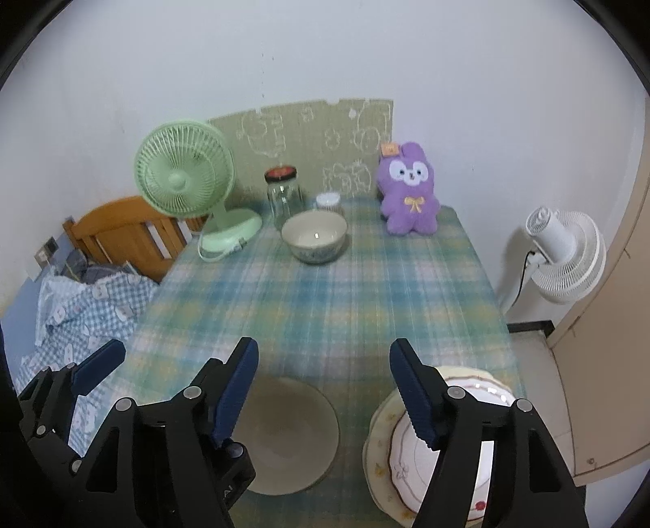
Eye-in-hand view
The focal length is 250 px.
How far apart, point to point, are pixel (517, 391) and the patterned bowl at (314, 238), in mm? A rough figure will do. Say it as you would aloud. Four hundred fifty-six millimetres
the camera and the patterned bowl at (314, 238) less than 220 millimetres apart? No
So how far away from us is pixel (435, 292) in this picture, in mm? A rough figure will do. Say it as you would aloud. Four hundred seven millimetres
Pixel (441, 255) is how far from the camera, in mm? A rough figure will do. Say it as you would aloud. Four hundred seventy-two millimetres
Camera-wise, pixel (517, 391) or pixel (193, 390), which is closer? Pixel (193, 390)
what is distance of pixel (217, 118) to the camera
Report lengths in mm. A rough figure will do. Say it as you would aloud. Five hundred three millimetres
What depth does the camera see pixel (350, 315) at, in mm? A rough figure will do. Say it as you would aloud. Three hundred ninety-three millimetres
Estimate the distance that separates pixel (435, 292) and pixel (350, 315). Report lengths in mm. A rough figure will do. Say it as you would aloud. One hundred fifty-seven millimetres
